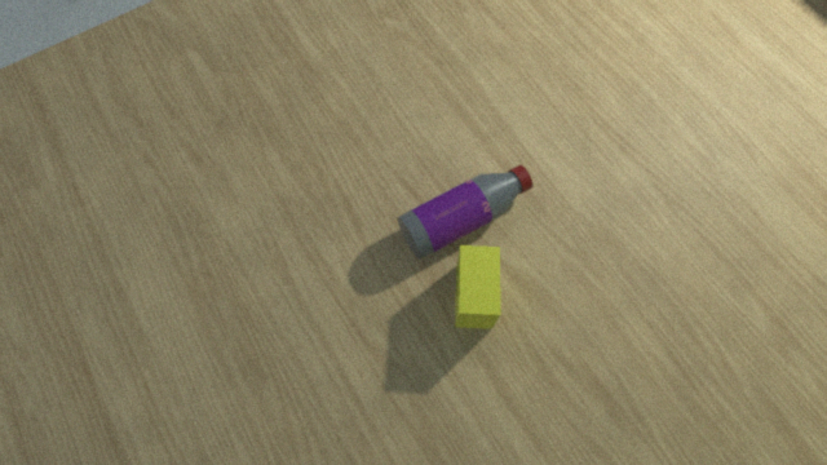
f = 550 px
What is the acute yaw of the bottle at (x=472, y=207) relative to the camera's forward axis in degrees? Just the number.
62
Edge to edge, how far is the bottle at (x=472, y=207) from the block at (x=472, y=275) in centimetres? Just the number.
2
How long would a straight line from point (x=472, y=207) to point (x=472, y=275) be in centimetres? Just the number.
8
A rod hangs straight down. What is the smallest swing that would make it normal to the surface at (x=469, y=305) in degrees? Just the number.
0
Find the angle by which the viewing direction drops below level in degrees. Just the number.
68
